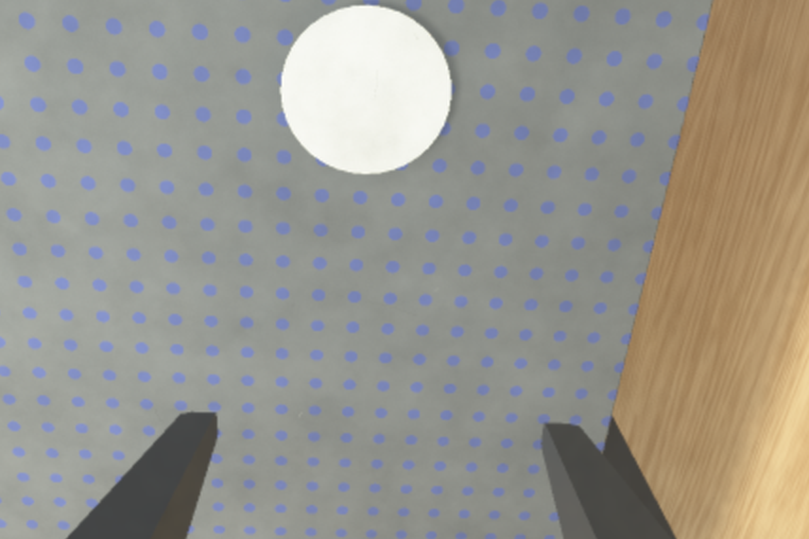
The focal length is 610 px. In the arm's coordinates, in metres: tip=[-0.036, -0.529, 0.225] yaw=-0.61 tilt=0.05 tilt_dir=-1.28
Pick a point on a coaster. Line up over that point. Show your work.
Coaster: pixel (365, 89)
Spot straight below the gripper: (372, 89)
Offset right in the picture ≈ -0.004 m
Offset up in the picture ≈ 0.000 m
Picture right, in the arm's axes = (cos(yaw), sin(yaw)) = (cos(-0.61), sin(-0.61)) = (0.820, -0.573)
Picture up, in the arm's axes = (-sin(yaw), cos(yaw)) = (0.573, 0.820)
Move = offset right × picture right + offset up × picture up = -0.004 × (0.820, -0.573) + 0.000 × (0.573, 0.820) = (-0.003, 0.002) m
Target = tip + move = (-0.036, -0.529) + (-0.003, 0.002) = (-0.039, -0.527) m
Length of the move = √((-0.003)² + 0.002²) = 0.004 m
Lined up to begin with (within 0.02 m)? 0.004 < 0.02, so yes
